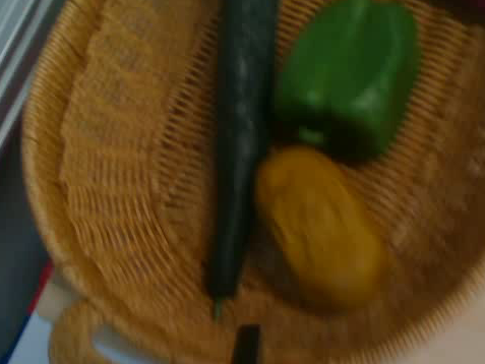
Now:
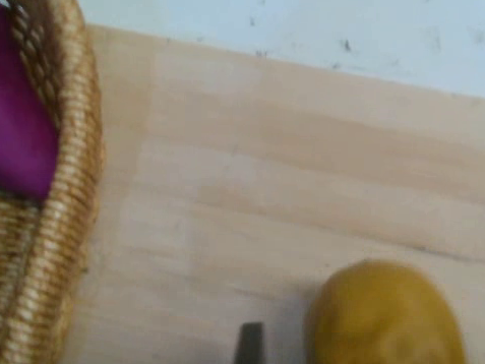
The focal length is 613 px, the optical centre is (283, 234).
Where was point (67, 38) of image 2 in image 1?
out of view
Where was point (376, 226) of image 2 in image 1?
out of view
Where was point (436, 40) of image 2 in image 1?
out of view
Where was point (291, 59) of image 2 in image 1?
out of view
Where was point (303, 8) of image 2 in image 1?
out of view
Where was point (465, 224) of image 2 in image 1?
out of view
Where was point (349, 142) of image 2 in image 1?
out of view
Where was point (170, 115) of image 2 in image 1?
out of view
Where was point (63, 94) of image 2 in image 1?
out of view
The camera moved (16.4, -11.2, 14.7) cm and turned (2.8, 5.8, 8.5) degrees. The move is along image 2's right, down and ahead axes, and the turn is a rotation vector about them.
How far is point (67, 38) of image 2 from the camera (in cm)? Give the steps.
Same point in image 1: out of view, so can't triangulate
Depth by eye ≈ 18.9 cm
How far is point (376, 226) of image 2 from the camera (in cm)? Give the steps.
Same point in image 1: out of view, so can't triangulate
Depth by eye ≈ 25.2 cm
